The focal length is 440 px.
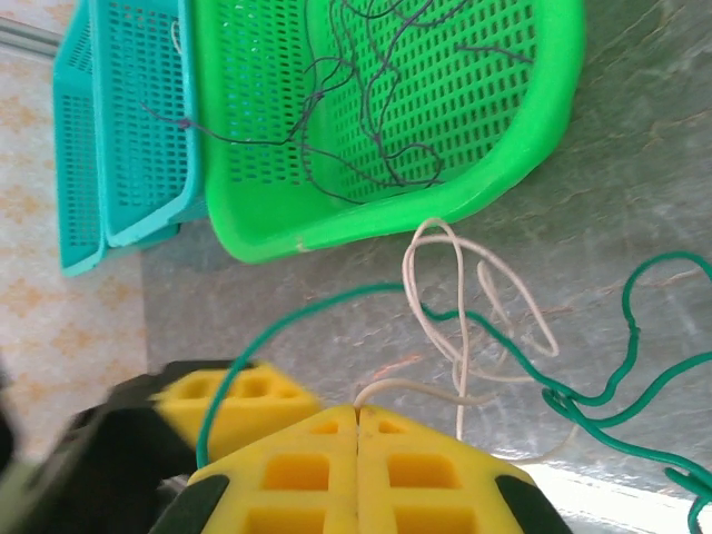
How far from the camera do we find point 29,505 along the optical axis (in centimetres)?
13.4

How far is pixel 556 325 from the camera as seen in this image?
23.9cm

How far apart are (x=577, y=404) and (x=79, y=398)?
2.389ft

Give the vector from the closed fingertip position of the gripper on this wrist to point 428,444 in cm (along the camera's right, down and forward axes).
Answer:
(1.1, -0.5, -2.0)

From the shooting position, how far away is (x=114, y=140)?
502 mm

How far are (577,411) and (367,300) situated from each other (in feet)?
0.551

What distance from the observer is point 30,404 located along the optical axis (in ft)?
2.087

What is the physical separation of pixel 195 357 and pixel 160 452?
0.428 meters

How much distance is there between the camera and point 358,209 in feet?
0.694

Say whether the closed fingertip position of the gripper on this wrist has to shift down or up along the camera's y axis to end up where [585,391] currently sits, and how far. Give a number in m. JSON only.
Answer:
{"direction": "down", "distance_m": 0.032}

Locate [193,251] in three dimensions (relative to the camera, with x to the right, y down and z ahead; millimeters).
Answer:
(-221, -15, 572)

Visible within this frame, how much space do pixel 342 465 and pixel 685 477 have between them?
213 mm

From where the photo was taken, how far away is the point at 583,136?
0.226m

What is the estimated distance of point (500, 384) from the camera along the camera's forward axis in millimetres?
264

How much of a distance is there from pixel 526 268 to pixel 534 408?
8.1 cm

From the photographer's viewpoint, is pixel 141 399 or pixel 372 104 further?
pixel 372 104

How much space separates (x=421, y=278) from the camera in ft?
1.000

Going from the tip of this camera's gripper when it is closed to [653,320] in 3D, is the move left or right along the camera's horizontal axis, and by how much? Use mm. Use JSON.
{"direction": "right", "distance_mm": 140}

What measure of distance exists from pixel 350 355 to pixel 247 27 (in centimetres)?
27.6

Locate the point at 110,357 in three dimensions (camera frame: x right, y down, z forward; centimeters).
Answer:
(-41.4, 15.6, 71.6)

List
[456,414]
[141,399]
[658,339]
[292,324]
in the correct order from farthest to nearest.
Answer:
[292,324] → [456,414] → [658,339] → [141,399]

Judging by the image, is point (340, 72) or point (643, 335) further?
point (340, 72)

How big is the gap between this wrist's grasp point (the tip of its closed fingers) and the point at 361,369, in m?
0.261

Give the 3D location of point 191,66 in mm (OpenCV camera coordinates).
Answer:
(-123, -144, 316)

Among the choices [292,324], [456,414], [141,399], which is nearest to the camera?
[141,399]

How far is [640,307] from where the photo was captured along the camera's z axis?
210mm
